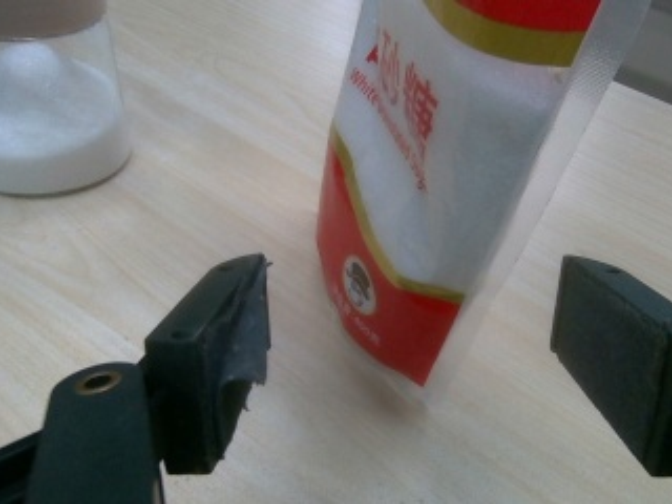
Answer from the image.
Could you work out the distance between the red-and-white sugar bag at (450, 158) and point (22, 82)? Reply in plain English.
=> About 17.9cm, straight-line.
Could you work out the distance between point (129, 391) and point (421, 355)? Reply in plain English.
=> About 11.3cm, straight-line.
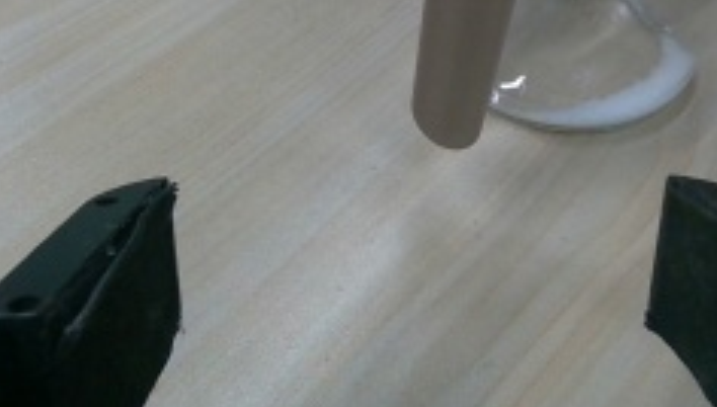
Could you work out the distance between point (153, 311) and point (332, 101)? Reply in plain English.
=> About 11.2cm, straight-line.
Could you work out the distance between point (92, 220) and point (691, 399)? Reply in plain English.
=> About 12.7cm, straight-line.
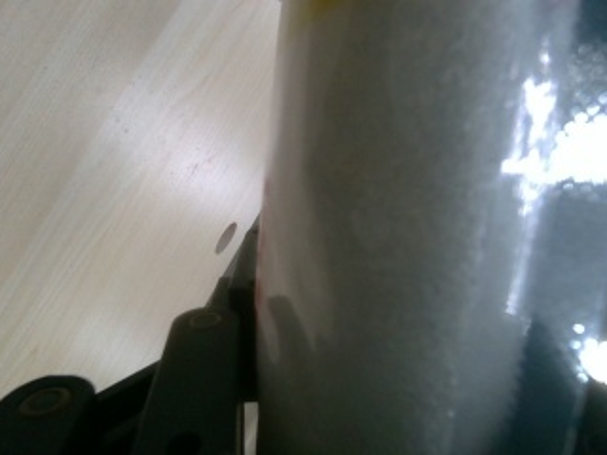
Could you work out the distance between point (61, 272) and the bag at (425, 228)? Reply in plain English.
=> About 29.2cm, straight-line.
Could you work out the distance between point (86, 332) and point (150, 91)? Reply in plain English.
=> About 22.3cm, straight-line.
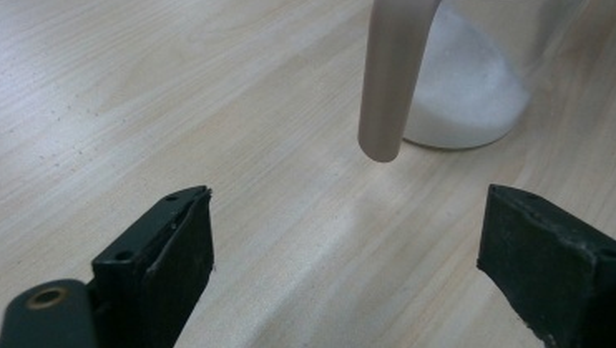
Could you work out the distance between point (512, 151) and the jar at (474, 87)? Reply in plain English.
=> About 4.4cm, straight-line.
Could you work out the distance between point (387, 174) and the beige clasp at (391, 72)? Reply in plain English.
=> About 6.5cm, straight-line.
